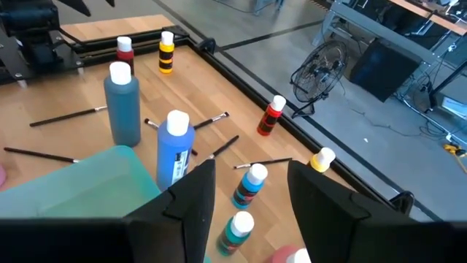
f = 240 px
The blue bottle at (176, 131) sits 30.3cm from the camera.
Lining my fingers up with the blue bottle at (176, 131) takes a sideways move of 8.3cm to the left.
